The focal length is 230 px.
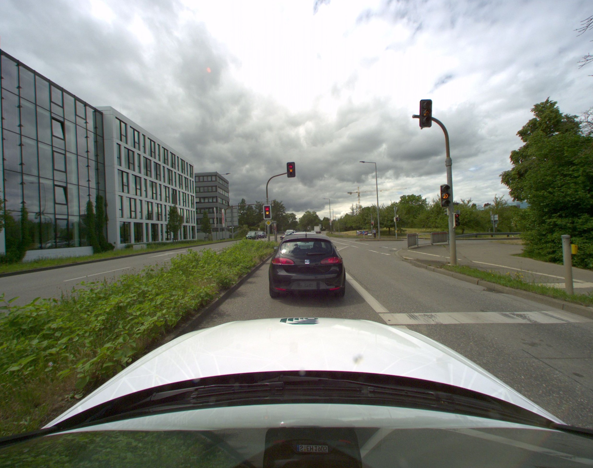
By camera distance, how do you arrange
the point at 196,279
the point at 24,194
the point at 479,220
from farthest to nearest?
the point at 479,220 → the point at 24,194 → the point at 196,279

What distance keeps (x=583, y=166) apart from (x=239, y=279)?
42.2ft

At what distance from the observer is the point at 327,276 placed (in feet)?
16.1

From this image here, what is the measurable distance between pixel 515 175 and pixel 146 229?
45891mm

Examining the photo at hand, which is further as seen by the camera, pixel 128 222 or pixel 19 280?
pixel 128 222

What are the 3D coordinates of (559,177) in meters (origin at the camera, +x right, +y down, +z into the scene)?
(10.78, -2.27, 9.52)

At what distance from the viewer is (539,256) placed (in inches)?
432

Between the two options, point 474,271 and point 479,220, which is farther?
point 479,220

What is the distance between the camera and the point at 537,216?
1038 cm

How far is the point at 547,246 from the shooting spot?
10082 mm

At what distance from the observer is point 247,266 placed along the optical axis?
7.88m

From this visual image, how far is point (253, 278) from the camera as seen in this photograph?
7.58m

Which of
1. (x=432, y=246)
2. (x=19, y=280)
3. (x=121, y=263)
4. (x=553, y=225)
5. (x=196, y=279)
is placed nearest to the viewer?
(x=196, y=279)

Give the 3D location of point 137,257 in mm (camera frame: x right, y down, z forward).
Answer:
(-10553, 1523, 15490)

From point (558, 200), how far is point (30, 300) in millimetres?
17409

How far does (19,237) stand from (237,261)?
88.2 feet

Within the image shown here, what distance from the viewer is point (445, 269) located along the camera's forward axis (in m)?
7.92

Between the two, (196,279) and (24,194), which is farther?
(24,194)

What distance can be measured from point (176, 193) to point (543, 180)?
50.9 meters

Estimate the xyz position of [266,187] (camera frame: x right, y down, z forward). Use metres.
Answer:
(-2.44, -3.75, 18.75)

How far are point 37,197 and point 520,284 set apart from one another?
41263 millimetres

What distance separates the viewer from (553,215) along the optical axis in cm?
972

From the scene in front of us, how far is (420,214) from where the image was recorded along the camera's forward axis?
49911mm
